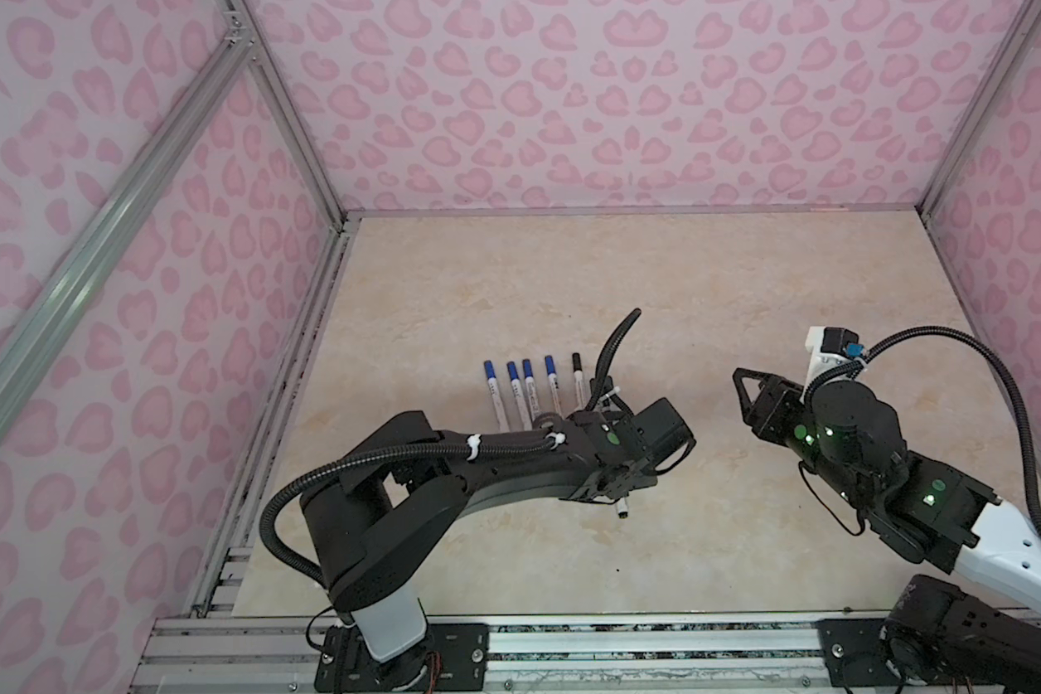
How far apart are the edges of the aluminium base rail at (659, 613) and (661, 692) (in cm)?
8.2
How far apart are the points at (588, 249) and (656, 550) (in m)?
0.546
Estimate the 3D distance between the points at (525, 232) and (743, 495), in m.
0.618
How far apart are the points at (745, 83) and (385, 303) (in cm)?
73.7
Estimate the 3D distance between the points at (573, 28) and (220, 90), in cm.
51.6
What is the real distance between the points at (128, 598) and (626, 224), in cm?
91.1
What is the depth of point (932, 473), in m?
0.565
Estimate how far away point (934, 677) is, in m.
0.669
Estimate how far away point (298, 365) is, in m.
1.044
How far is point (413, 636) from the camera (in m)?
0.631
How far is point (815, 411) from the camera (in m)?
0.574
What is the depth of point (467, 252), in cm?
118.0
